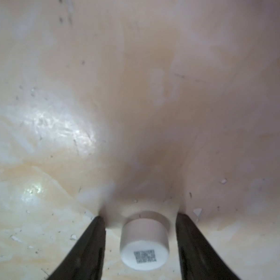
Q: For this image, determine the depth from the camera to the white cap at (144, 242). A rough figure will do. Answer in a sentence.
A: In this image, the depth of the white cap at (144, 242) is roughly 3 inches.
